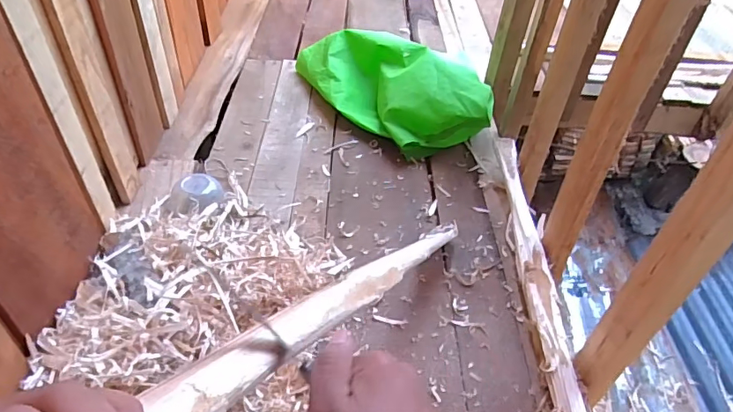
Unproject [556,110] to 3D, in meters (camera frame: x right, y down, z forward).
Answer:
(0.343, -0.173, 0.895)

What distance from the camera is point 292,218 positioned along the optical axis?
866mm

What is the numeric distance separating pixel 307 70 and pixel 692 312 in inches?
46.79

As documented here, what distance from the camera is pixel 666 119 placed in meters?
1.344

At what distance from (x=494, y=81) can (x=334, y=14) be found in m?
0.643

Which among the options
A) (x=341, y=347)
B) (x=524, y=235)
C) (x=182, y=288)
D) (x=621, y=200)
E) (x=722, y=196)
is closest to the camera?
(x=341, y=347)

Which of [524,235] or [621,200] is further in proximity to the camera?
[621,200]

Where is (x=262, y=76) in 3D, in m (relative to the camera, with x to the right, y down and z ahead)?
(-0.259, -0.325, 1.239)

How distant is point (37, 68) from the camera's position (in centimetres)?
60.9

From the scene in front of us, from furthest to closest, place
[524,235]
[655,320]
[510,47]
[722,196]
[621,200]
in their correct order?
[621,200], [510,47], [524,235], [655,320], [722,196]

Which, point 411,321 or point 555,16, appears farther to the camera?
point 555,16

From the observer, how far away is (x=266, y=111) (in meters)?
1.123

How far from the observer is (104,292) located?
681mm

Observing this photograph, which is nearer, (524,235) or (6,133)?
(6,133)

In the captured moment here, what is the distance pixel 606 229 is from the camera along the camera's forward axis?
1.391m

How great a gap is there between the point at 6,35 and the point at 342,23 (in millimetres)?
1063

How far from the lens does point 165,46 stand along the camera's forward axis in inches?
40.12

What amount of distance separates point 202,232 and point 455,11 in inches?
48.44

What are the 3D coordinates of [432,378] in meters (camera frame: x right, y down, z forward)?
(0.088, 0.231, 0.665)

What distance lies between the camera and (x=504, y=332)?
71.9cm

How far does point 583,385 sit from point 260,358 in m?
0.528

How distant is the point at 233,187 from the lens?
91.1cm

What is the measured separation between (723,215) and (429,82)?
0.636 m
